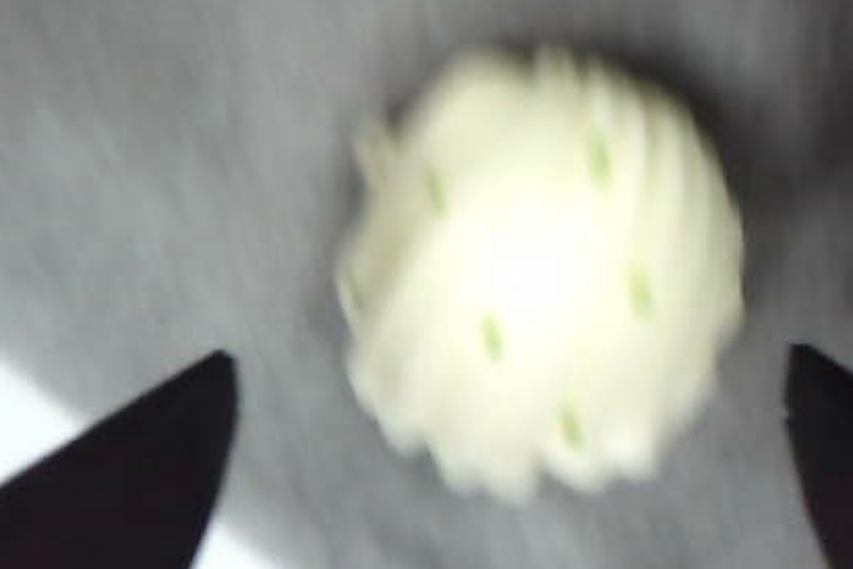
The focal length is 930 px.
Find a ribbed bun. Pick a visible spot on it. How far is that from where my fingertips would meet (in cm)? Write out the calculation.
Where the fingertips would meet: at (514, 380), depth ≈ 12.3 cm
Ribbed bun: at (543, 267), depth ≈ 11.5 cm
Forward = object depth − fingertip depth = 11.5 − 12.3 = -0.8 cm
Right of the fingertips ≈ 0.3 cm
Down from the fingertips ≈ -1.6 cm
Total distance = √(forward² + right² + down²) = √((-0.8)² + 0.3² + (-1.6)²) = 1.8 cm
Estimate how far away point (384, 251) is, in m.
0.124
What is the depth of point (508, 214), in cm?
11.6
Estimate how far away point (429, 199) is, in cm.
11.9
